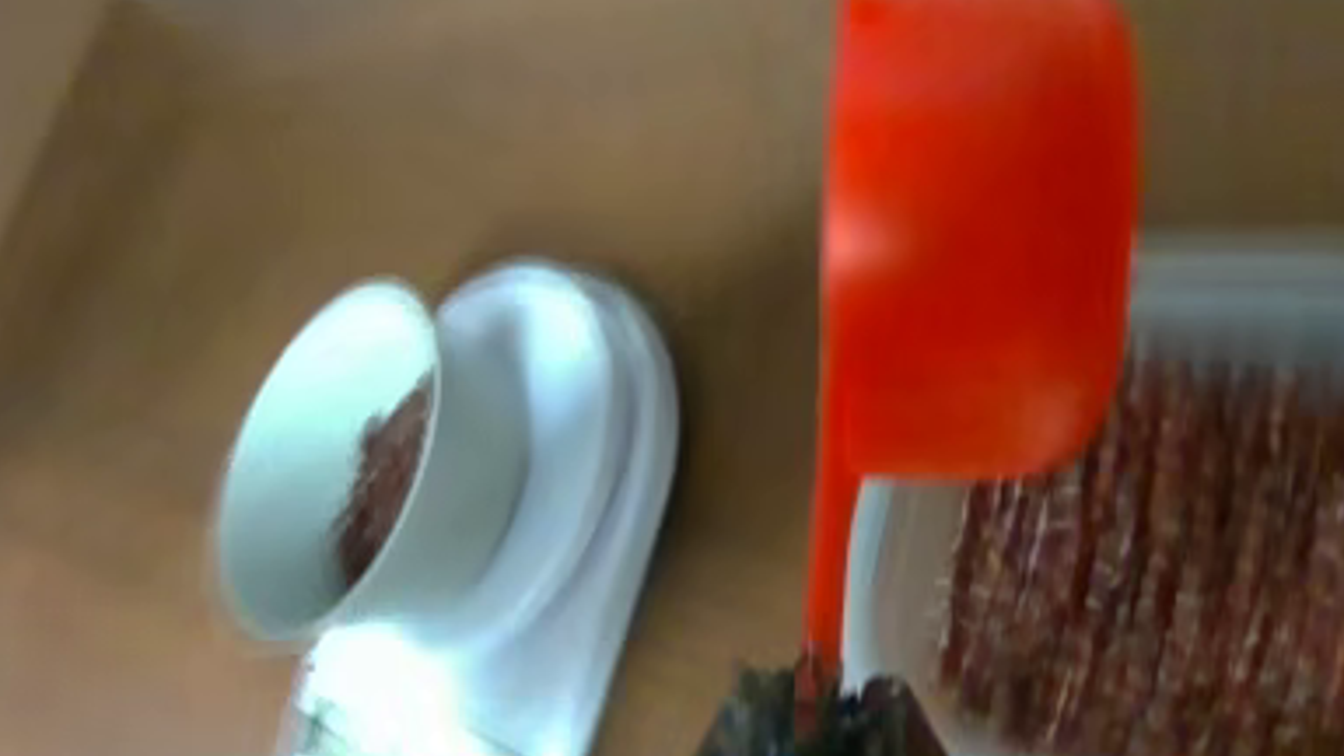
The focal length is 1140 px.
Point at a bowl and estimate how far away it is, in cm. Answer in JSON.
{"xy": [365, 351], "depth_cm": 41.9}
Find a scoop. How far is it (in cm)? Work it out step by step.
Location: (978, 215)
Edge pixels: (823, 297), (1124, 310)
Size in the image = √((1124 − 823)² + (310 − 297)²) = 301 px
True size ≈ 2.7 cm
Distance = focal length × true size ÷ size in the image = 1140 × 2.7 ÷ 301 = 10.2 cm
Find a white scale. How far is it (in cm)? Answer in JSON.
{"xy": [442, 719], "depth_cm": 39.2}
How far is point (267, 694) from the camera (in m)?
0.497
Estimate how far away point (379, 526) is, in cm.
40.0
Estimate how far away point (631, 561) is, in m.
0.369
